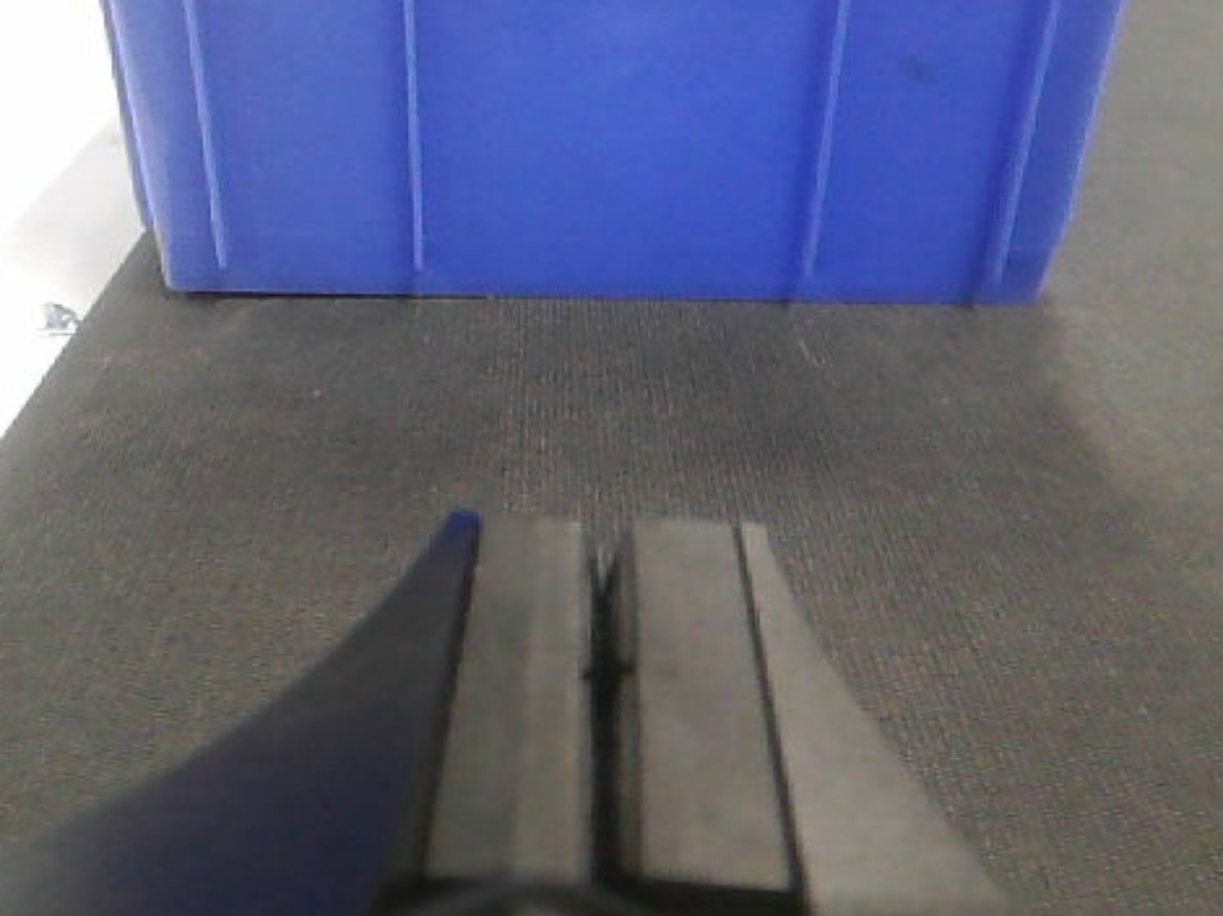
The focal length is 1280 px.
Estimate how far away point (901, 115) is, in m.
0.422
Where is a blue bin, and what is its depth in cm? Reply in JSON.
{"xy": [706, 29], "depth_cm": 40.2}
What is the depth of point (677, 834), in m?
0.084
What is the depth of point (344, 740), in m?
0.080
